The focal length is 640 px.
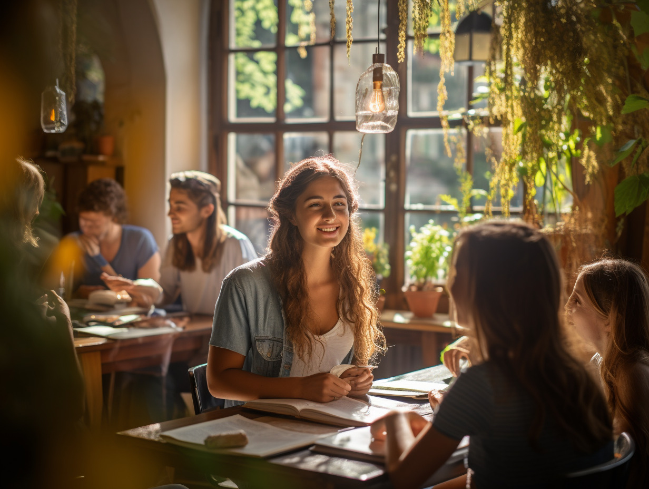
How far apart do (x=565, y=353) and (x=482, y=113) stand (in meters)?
2.15

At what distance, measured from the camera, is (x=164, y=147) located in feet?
13.8

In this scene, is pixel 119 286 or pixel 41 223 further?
pixel 119 286

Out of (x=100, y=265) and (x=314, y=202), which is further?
(x=100, y=265)

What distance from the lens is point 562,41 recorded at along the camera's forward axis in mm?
2205

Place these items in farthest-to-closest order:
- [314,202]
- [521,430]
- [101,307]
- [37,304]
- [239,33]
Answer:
[239,33] → [101,307] → [314,202] → [521,430] → [37,304]

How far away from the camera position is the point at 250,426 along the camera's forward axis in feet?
5.05

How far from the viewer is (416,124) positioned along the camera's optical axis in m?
3.87

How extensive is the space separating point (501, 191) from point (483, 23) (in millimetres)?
949

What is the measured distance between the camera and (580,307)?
71.7 inches

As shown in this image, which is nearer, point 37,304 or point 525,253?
point 37,304

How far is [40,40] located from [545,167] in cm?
262

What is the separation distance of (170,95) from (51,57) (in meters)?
3.92

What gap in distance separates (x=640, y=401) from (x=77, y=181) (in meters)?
3.86

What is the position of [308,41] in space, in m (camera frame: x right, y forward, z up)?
(-0.10, 4.19, 1.32)

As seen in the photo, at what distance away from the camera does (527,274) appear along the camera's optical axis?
121cm

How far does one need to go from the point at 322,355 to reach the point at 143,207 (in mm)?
2669

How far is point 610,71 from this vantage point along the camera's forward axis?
2.32 meters

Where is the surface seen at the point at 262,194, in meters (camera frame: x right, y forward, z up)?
(-0.42, 4.31, 0.33)

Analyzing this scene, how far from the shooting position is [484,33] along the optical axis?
9.91ft

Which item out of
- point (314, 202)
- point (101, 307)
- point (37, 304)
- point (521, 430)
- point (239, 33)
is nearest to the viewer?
point (37, 304)

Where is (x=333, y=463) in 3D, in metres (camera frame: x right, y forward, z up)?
(0.02, 1.30, -0.44)

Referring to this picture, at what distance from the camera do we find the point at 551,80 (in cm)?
234
